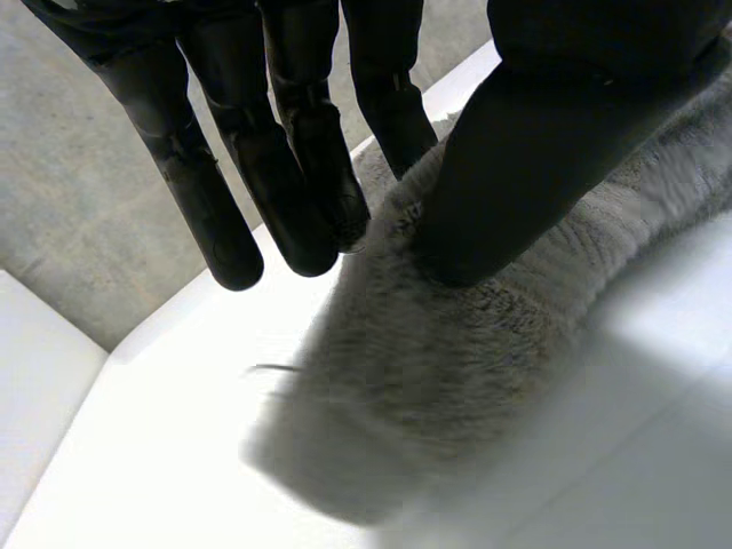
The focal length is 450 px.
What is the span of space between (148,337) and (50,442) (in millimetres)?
135

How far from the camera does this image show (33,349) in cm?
47.9

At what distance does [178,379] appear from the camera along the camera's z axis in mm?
343

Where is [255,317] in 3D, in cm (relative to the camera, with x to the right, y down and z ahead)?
(-8.4, 2.9, 33.8)

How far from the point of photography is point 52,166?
52.0 cm

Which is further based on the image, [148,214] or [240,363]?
[148,214]

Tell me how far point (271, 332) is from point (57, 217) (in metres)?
0.407

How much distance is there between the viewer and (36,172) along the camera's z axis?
0.517 m

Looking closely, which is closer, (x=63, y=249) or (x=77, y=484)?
(x=77, y=484)

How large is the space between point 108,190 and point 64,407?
25.6cm

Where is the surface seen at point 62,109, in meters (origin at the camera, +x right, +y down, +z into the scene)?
(-0.346, -0.192, 0.505)

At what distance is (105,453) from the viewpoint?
0.327 m

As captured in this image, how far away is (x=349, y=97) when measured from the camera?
584 mm

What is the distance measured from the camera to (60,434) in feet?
1.389

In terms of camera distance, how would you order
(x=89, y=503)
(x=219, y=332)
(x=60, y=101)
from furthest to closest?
(x=60, y=101) → (x=219, y=332) → (x=89, y=503)

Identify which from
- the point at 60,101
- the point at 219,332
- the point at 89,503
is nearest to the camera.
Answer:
the point at 89,503

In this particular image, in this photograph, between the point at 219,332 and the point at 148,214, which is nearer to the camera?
the point at 219,332

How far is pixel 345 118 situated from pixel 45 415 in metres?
0.472

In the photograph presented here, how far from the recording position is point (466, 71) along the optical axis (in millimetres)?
553

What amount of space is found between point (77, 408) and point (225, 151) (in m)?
0.335

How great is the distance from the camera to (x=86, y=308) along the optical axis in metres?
0.577

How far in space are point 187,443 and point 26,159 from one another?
0.447 m

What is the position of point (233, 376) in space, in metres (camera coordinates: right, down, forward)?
(-0.084, 0.062, 0.284)
